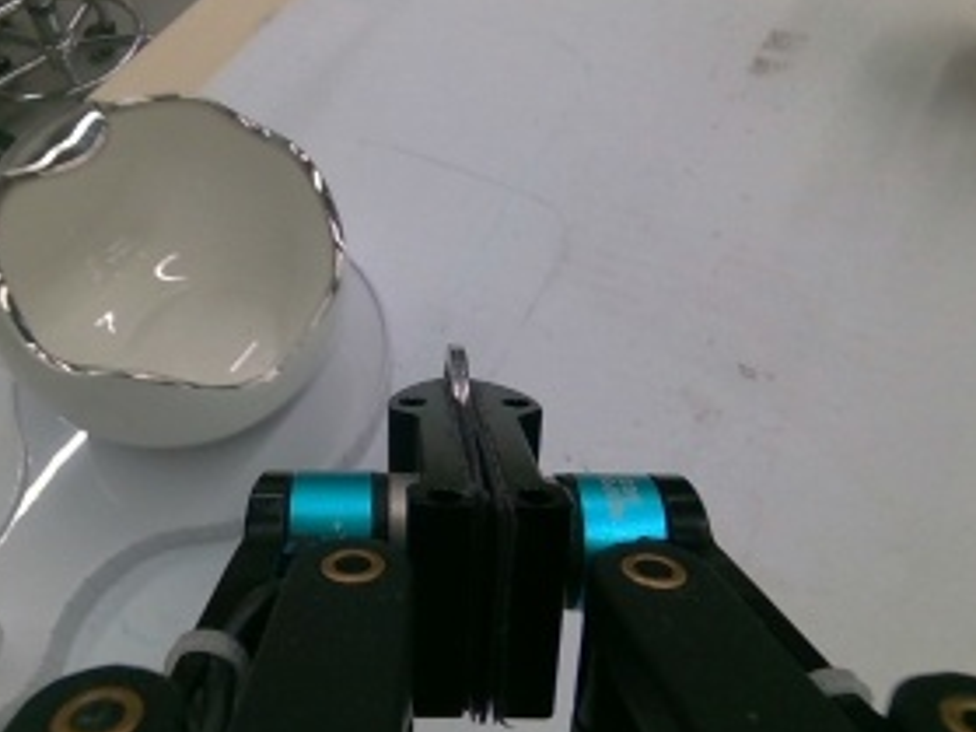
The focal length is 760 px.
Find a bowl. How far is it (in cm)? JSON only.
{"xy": [162, 288], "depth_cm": 33.5}
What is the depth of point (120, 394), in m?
0.25
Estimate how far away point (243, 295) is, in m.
0.34
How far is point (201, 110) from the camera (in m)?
0.29
